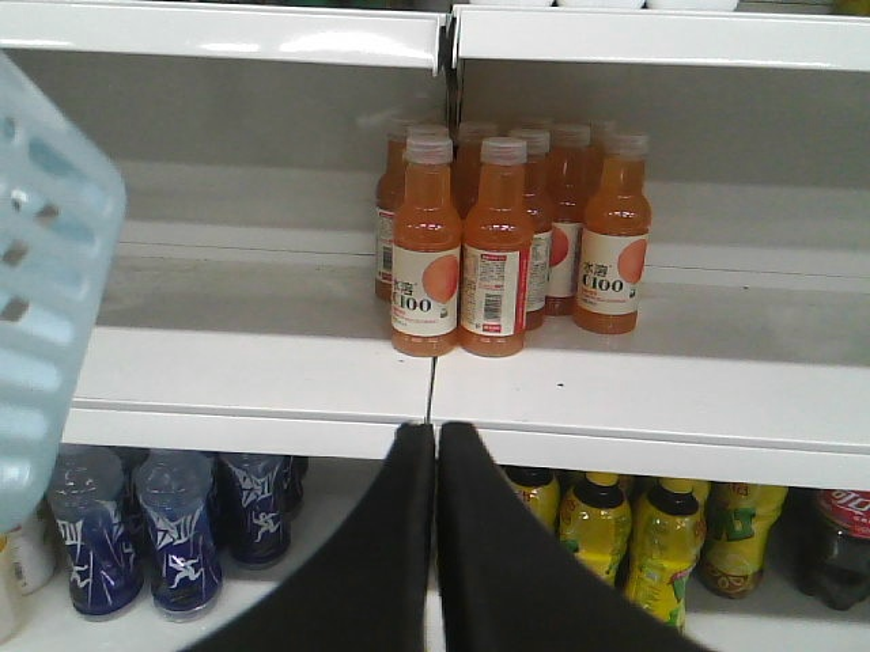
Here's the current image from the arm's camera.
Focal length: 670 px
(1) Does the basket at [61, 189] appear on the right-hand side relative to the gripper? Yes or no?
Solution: No.
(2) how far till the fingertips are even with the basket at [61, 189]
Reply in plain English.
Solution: The forward distance from the fingertips along the approach axis to the basket at [61, 189] is 144 mm.
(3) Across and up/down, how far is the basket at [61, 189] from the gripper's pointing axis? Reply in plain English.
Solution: The in-plane displacement from the gripper axis to the basket at [61, 189] amounts to 133 mm to the left and 22 mm up.
